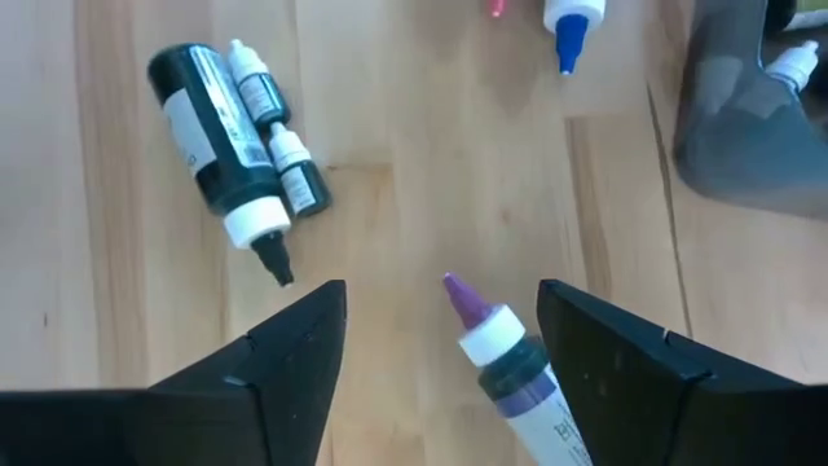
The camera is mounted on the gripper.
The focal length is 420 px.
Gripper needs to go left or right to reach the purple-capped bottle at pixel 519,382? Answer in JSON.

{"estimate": "right"}

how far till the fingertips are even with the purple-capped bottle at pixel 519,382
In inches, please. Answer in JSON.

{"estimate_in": 1.8}

